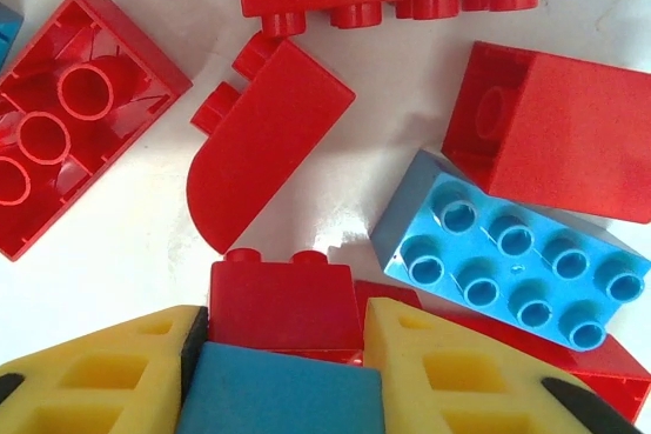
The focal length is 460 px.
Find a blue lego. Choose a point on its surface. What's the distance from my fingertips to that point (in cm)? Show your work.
Where the fingertips would meet: pixel (279, 326), depth ≈ 9.4 cm
Blue lego: pixel (277, 399), depth ≈ 6.5 cm
Ahead = object depth − fingertip depth = 6.5 − 9.4 = -2.9 cm
Right of the fingertips ≈ -0.1 cm
Down from the fingertips ≈ 0.0 cm
Distance = √(ahead² + right² + down²) = √((-2.9)² + (-0.1)² + 0.0²) = 2.9 cm
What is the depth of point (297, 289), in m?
0.087
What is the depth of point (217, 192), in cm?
10.2
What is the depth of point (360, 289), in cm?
13.9
